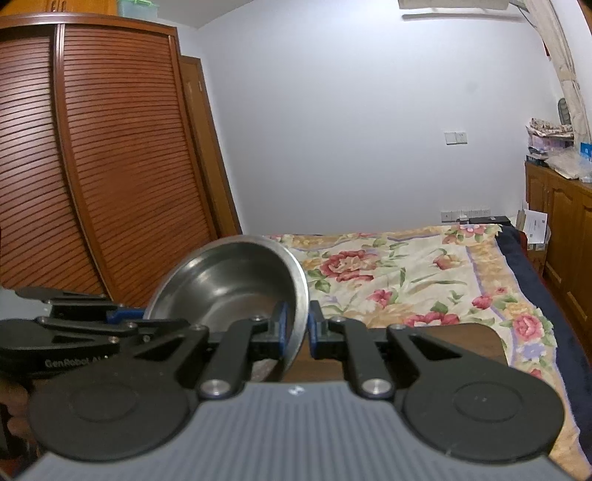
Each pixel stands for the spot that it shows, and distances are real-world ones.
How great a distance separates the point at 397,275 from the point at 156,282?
3.263 ft

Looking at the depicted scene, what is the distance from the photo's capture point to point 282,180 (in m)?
2.19

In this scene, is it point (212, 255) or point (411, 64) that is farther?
point (411, 64)

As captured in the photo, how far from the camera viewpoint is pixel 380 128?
176.8 centimetres

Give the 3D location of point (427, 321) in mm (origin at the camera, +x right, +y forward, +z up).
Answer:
(392, 732, -235)

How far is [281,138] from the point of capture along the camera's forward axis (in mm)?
2050

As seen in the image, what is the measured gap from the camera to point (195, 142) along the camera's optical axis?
1273mm

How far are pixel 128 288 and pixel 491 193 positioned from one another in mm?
2295

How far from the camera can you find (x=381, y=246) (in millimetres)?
1253

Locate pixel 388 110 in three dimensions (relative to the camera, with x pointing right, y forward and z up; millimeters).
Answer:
(644, 1701, 941)

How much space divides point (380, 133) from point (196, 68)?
1.64 meters

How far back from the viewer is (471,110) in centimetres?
147.4

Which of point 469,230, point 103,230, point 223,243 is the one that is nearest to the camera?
point 223,243

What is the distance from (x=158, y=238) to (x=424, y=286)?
1.09 meters

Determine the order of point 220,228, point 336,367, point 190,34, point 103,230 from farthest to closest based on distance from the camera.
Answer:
point 190,34 → point 220,228 → point 103,230 → point 336,367

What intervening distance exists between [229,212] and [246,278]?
86.90 inches

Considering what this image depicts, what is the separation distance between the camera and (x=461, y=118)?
1.53 meters

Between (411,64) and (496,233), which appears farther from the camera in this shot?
(411,64)

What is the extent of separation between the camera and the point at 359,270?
1114 millimetres

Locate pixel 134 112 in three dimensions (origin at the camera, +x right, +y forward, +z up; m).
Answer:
(-0.702, 0.926, 0.564)

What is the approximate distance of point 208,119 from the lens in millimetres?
2074

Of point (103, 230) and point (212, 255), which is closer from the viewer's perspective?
point (212, 255)

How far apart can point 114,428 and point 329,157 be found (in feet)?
6.84
